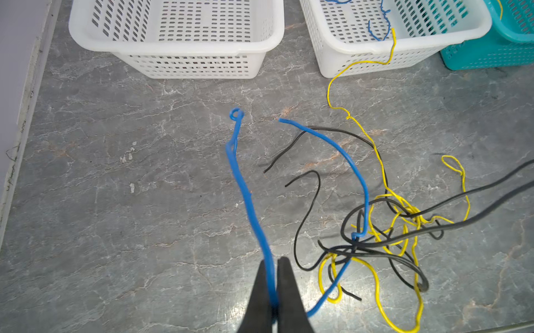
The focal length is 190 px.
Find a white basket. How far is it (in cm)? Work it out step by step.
Location: (227, 53)
Endpoints: (74, 39), (281, 39)
Apparent size = 281 - 74 = 207 px
Physical size ~ 24.9 cm
Distance from the camera = focal length * physical size / apparent size = 190 * 24.9 / 207 = 22.9 cm
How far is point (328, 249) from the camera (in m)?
0.277
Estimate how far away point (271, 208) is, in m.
0.293
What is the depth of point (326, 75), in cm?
34.2
